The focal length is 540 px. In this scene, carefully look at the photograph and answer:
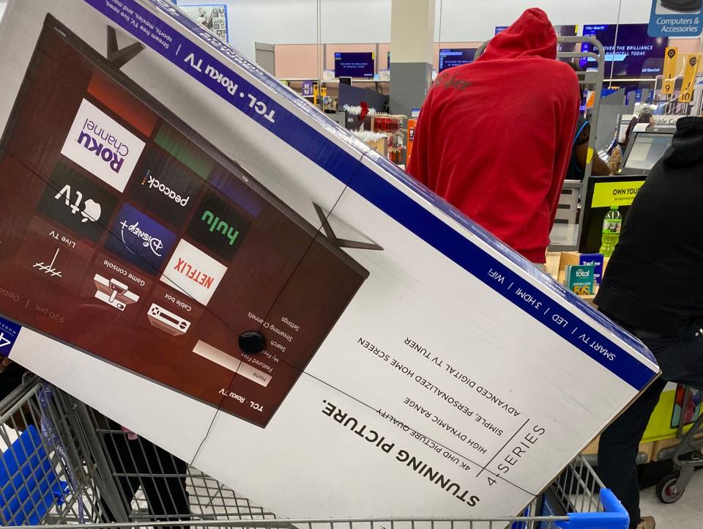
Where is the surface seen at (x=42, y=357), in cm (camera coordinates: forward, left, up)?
(80, 45, -14)

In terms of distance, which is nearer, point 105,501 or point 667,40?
point 105,501

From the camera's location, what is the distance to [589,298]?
7.02 ft

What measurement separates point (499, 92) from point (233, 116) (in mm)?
811

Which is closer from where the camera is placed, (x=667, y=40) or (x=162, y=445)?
(x=162, y=445)

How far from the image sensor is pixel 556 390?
0.76 metres

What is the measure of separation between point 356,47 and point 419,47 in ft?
15.4

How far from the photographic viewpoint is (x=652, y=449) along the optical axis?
2322 millimetres

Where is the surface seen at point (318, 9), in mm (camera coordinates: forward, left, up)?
(12008, 738, 5650)

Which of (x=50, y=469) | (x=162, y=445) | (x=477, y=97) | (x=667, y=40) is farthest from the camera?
(x=667, y=40)

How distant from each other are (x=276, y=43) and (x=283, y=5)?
0.83 meters

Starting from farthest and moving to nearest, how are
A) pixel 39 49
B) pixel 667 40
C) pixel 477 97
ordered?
pixel 667 40 → pixel 477 97 → pixel 39 49

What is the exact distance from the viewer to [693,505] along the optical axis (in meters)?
2.27

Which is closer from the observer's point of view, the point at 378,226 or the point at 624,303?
the point at 378,226

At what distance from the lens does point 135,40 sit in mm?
675

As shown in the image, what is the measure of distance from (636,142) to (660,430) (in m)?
1.70

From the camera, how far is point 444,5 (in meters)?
11.6

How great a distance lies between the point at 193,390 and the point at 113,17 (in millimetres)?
514

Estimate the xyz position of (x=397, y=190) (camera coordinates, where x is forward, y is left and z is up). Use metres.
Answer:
(0.71, -0.06, 0.10)

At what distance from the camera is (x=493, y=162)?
127 centimetres

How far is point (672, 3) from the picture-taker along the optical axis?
7195 millimetres

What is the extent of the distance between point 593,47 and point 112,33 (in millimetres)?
12066

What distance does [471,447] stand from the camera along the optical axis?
81cm
